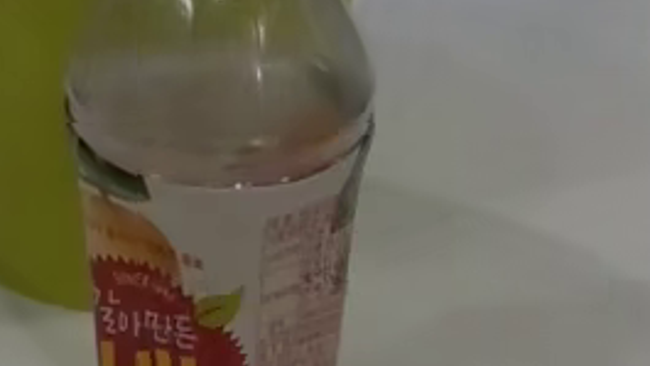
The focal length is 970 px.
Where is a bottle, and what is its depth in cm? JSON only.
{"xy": [219, 119], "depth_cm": 18.5}
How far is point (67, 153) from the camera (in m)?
0.32
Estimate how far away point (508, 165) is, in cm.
46.8
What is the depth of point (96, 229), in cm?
21.4
